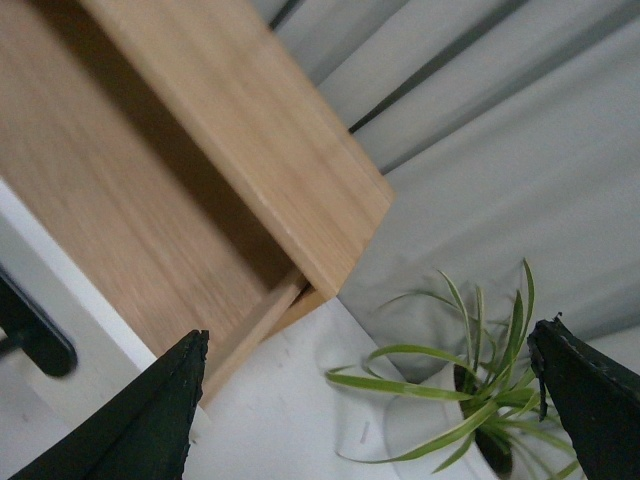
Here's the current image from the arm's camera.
camera to pixel column 106, row 318 distance pls
(in cm) No need to be exact.

16

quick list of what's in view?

wooden box or shelf, green plant, grey fabric, white surface, black gripper fingers

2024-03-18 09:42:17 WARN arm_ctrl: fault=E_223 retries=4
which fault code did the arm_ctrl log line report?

E_223

How far does the camera sit from pixel column 241, row 23 in cm? No need to be exact.

42

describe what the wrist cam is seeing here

A tilted view of an open light wood box or shelf on a white surface, with a spiky green plant to the right, grey draped fabric behind and black gripper fingers at the bottom edges.

Hey, which is nearer the camera, pixel column 367, row 297 or pixel column 565, row 291?

pixel column 565, row 291

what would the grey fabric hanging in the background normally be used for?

covering a window or screening off an area

Does the point seen at column 30, row 331 sit beyond the 7 cm mark from the camera?

Yep

